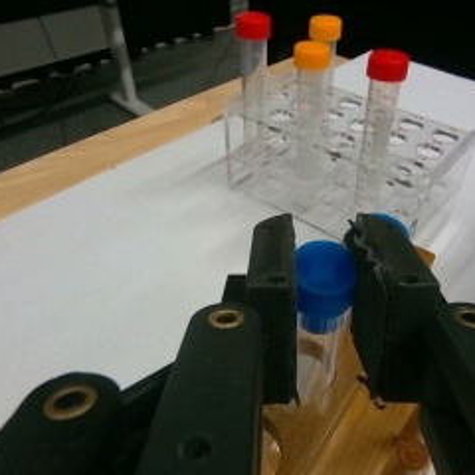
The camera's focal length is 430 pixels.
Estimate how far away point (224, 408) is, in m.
0.053
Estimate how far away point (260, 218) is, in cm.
31.9
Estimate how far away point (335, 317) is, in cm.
9.0
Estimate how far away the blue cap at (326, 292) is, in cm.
9.2
